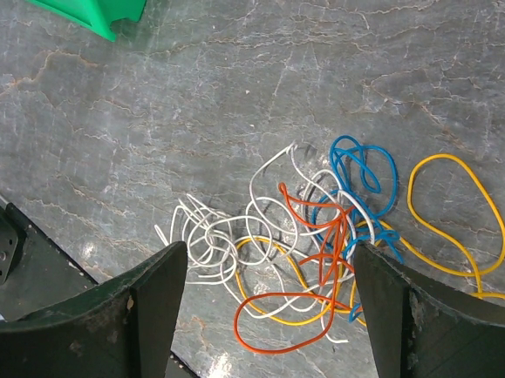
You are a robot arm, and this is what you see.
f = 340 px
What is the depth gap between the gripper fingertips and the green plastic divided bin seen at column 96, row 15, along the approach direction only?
about 0.199 m
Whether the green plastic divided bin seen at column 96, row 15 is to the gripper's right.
no
